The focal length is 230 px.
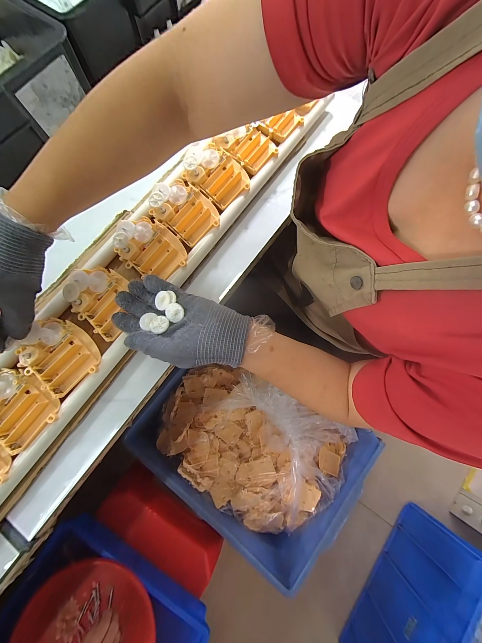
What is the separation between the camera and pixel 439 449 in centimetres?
20.5

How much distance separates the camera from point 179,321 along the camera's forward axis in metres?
0.26

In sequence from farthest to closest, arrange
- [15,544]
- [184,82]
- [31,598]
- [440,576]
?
[440,576], [31,598], [15,544], [184,82]

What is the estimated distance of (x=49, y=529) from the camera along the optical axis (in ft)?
0.94

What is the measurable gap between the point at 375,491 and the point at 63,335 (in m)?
1.29

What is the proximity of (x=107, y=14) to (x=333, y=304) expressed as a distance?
537mm

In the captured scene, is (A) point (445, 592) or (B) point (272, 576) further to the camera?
(A) point (445, 592)

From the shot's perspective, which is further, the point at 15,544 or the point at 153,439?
the point at 153,439

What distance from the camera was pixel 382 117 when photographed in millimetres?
169

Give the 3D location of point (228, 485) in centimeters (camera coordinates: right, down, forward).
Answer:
(-3.1, 41.6, 58.1)

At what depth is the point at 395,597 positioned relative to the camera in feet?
2.54

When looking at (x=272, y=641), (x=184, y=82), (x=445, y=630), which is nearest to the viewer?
(x=184, y=82)

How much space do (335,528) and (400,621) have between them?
0.57 meters

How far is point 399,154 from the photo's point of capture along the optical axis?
0.17 metres

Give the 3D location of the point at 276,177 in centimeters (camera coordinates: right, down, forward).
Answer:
(5.7, -23.3, 37.1)

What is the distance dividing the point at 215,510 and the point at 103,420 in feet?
1.45

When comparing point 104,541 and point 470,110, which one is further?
point 104,541

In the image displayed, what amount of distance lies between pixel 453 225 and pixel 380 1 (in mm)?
141

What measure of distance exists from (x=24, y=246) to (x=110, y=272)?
92mm

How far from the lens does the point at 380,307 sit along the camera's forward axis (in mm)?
200

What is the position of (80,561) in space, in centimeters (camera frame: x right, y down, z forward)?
(-32.0, 48.0, 45.8)

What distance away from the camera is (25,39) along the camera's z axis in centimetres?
40.1

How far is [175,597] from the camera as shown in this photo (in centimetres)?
45.6
